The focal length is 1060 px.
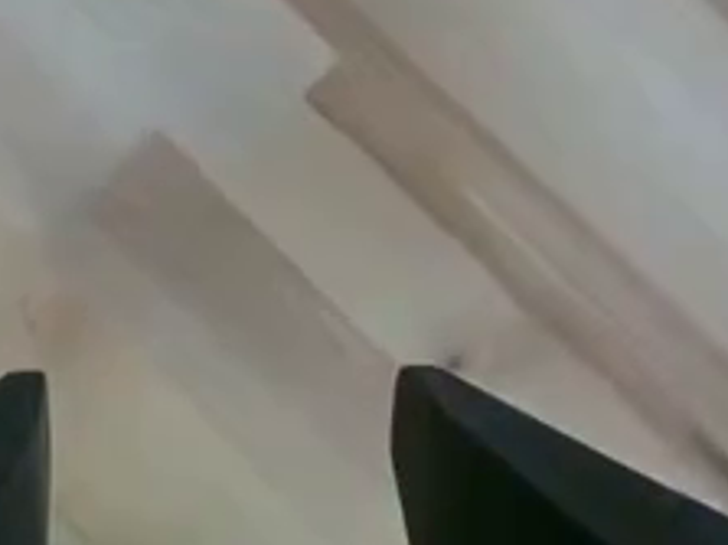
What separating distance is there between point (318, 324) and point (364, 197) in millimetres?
33

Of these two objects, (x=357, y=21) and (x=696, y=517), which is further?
(x=357, y=21)

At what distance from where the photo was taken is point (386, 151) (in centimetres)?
26.4

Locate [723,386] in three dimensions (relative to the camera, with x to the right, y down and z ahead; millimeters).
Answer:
(85, 28, 281)

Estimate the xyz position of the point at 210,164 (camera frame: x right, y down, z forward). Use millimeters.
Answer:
(-38, -27, 260)

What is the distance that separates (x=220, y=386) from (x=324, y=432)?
0.094 feet

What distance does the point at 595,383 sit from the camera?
0.278m

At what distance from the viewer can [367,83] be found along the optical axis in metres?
0.261

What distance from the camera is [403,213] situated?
0.267 metres

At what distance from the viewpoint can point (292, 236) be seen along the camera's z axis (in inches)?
10.41

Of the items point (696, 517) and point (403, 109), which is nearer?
point (696, 517)

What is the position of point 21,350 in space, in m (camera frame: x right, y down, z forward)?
(-0.087, 0.020, 0.261)

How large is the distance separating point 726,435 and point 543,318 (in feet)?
0.175

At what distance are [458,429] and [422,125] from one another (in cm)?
17.8

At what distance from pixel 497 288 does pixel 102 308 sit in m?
0.098

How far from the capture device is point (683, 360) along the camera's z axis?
0.917 feet

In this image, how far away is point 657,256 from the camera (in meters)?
0.275

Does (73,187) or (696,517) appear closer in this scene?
(696,517)

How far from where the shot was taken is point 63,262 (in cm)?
25.9

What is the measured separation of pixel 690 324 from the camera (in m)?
0.278
